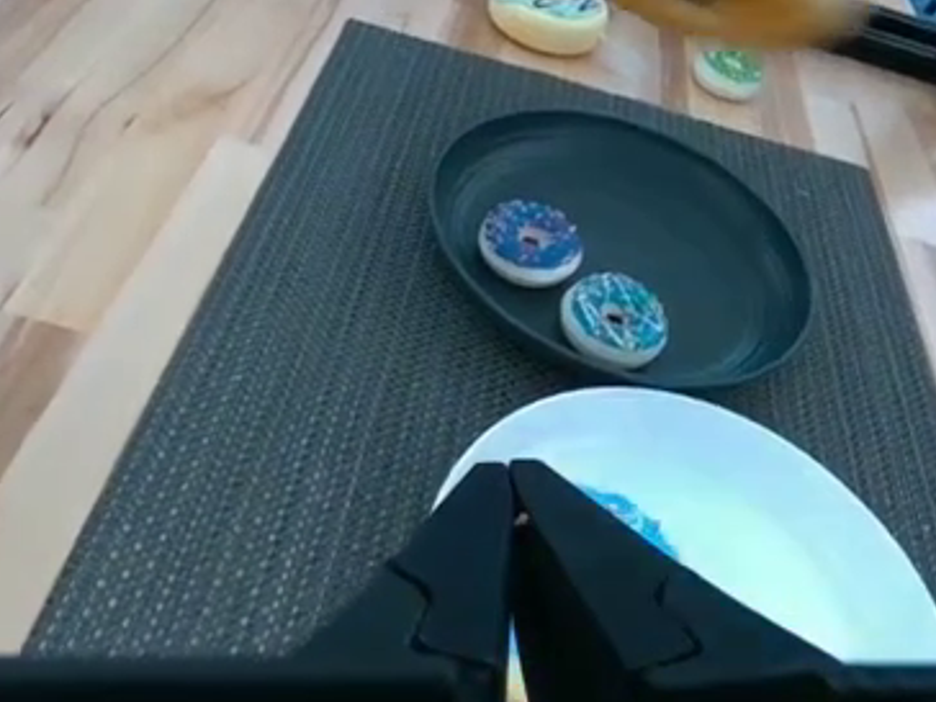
**Ignore everything else; how wide is the small blue-iced donut at (525, 235), in inches? A rough figure will do. Answer in JSON.**
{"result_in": 2}

**what depth is the small blue-iced donut at (525, 235) at
(in inches) A rough figure will do. Answer in JSON.**
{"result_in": 16}

